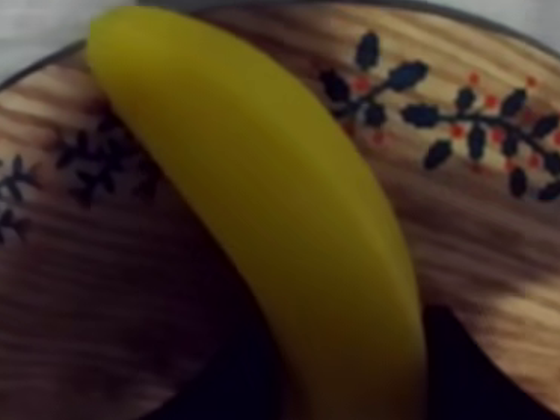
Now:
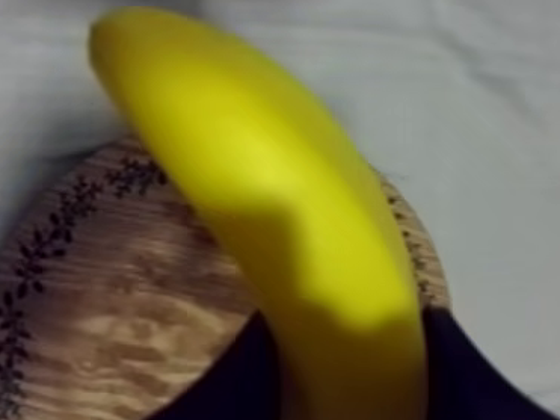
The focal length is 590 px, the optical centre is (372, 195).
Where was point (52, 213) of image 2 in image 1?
out of view
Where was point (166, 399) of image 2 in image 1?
out of view
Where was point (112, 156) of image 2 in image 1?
[67, 91]
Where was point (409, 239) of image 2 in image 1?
out of view
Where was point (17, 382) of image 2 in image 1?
out of view
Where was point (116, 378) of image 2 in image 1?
out of view
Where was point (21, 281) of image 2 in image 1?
out of view
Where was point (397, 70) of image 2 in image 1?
out of view
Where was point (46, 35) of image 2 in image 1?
out of view
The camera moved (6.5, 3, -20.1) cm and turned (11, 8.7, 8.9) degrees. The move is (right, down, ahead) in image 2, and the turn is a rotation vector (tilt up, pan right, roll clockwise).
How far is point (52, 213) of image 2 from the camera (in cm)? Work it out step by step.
Same point in image 1: out of view, so can't triangulate
Estimated depth ≈ 28.0 cm
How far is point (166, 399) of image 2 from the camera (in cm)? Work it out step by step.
Same point in image 1: out of view, so can't triangulate
Estimated depth ≈ 32.0 cm
